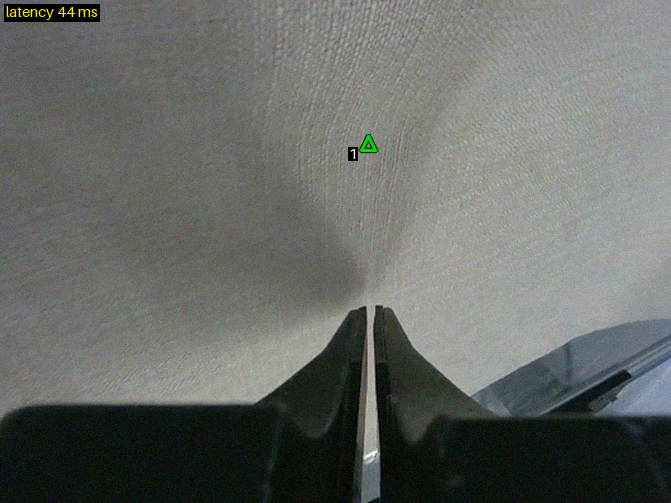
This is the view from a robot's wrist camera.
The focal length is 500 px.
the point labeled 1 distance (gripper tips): 0.054 m.
